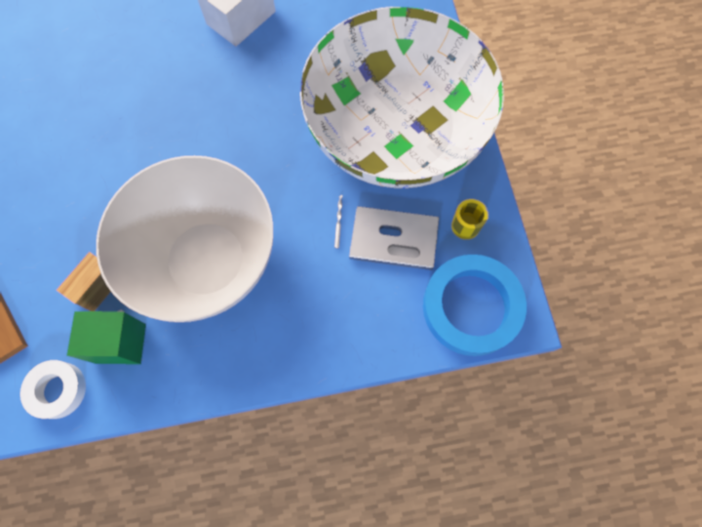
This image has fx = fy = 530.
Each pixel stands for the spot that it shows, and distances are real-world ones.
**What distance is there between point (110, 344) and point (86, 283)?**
0.085 m

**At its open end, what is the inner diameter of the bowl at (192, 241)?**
0.182 m

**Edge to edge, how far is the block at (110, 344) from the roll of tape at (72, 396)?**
0.017 m

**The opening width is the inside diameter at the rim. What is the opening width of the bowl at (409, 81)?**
0.234 m

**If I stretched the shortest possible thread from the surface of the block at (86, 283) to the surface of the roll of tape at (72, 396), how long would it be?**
0.061 m

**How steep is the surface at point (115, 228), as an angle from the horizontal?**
71 deg

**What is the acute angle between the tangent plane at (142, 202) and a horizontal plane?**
63 deg

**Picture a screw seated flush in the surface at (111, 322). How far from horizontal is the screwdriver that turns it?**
90 deg

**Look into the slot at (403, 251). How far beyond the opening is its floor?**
0.009 m

